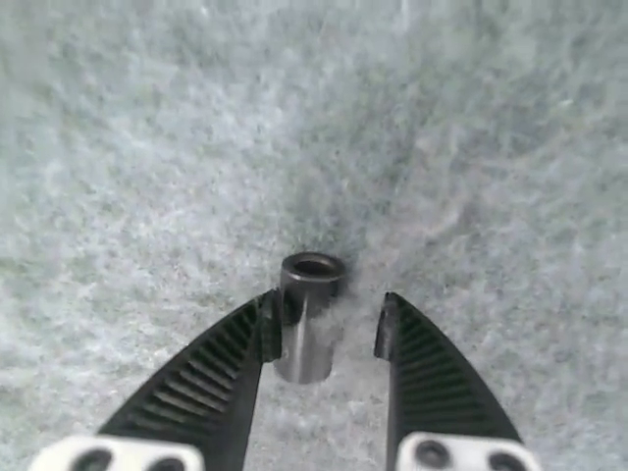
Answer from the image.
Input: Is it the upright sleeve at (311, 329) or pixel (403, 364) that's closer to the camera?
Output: pixel (403, 364)
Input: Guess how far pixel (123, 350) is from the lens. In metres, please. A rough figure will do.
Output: 0.15 m
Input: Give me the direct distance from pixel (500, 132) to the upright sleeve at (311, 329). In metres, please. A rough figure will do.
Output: 0.07 m
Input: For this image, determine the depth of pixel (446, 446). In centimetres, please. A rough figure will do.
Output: 7 cm
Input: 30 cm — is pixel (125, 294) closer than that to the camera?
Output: yep
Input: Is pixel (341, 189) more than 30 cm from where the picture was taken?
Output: nope
